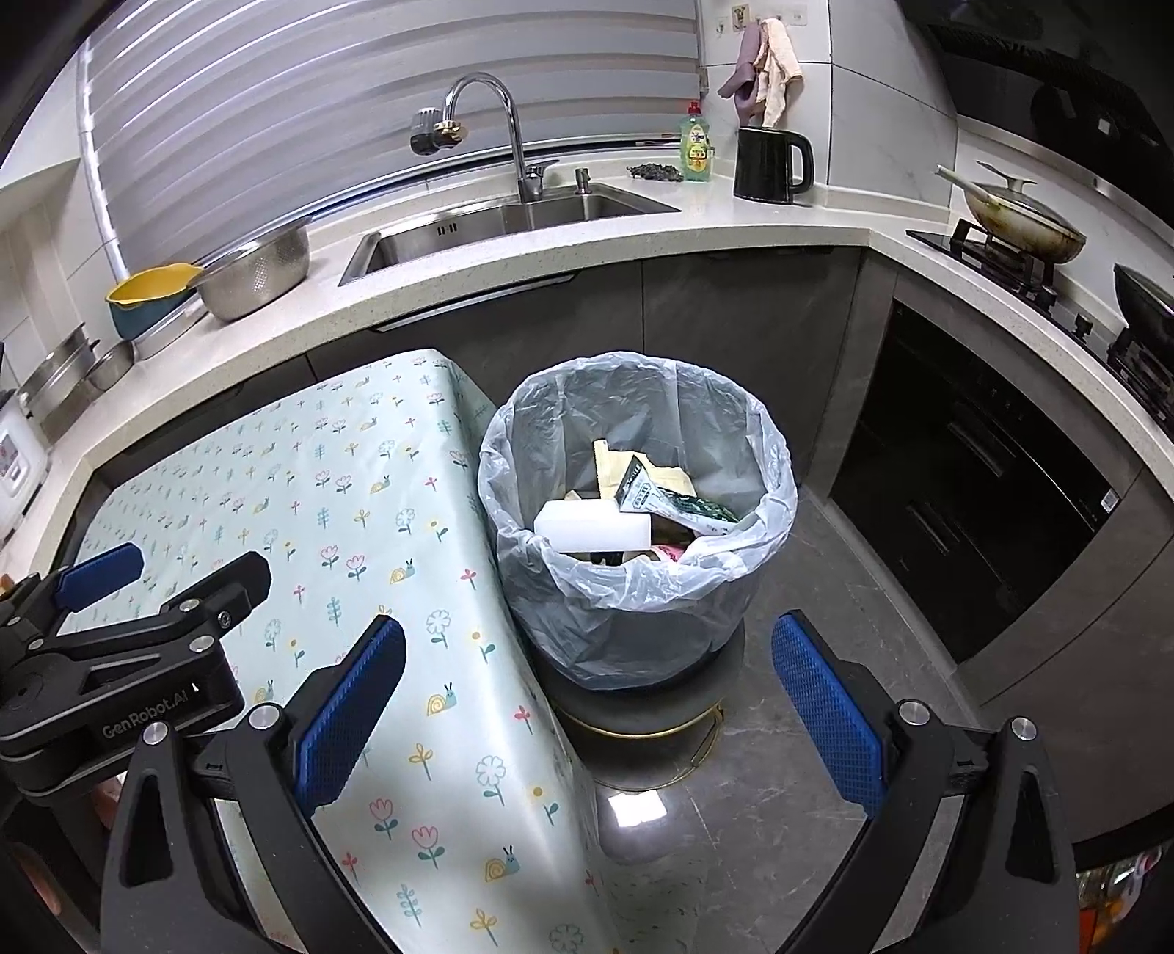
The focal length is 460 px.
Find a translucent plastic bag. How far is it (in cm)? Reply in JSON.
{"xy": [633, 624], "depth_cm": 29.8}
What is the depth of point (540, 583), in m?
0.32
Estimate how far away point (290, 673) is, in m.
0.24
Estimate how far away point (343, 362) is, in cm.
55.4
